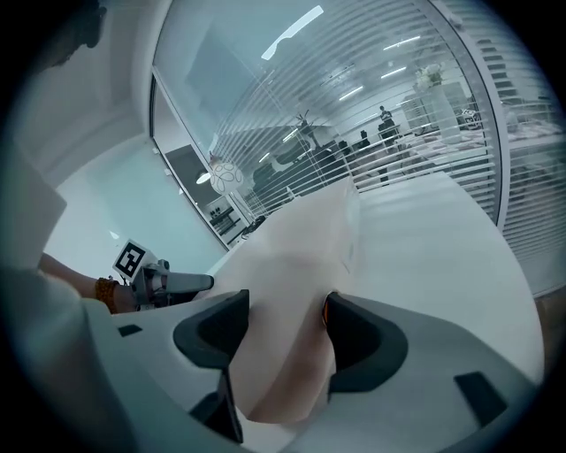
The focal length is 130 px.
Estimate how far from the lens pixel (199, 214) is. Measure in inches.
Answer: That's 56.3 inches.
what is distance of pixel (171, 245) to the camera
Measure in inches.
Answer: Estimated at 46.8 inches.
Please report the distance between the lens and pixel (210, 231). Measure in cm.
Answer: Close to 150.1 centimeters.
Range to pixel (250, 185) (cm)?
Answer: Maybe 64.4 centimeters.
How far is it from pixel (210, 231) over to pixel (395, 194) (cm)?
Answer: About 169.9 centimeters apart.
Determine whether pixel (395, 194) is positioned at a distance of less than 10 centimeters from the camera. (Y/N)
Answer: N
